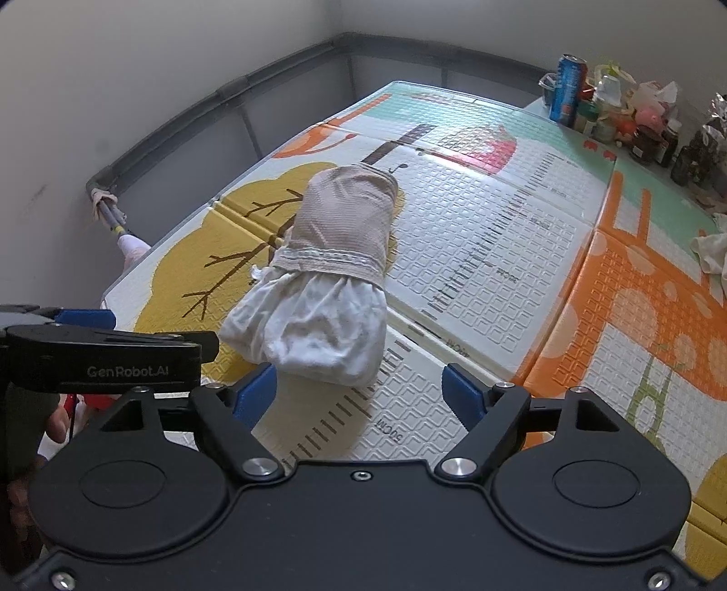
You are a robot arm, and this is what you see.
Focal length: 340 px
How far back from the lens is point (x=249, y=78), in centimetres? The depth is 125.5 cm.
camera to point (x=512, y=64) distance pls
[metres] Approximately 1.099 m.
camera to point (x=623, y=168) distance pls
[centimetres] Close to 48.7 cm.
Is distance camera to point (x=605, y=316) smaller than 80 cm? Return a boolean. True
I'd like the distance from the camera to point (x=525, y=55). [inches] That's 40.5 in.
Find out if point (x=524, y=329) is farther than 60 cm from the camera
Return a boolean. False
